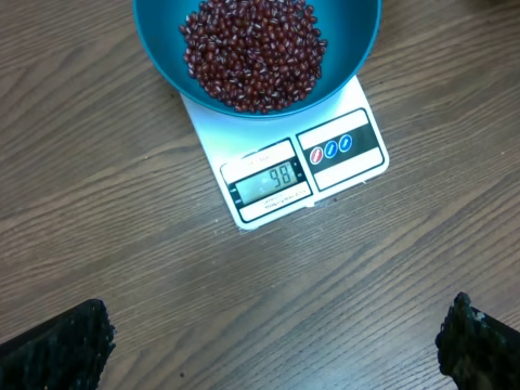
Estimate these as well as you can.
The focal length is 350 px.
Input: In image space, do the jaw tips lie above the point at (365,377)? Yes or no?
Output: Yes.
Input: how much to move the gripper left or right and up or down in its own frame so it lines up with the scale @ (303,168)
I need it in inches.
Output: It's 0.8 inches right and 1.8 inches down in the gripper's frame.
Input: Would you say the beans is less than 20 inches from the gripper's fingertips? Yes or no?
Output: yes
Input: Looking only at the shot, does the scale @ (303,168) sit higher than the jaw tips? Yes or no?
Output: Yes.
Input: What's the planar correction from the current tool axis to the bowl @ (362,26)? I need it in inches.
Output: To center the bowl @ (362,26) on the tool axis, the gripper moves 2.4 inches right and 2.8 inches up.
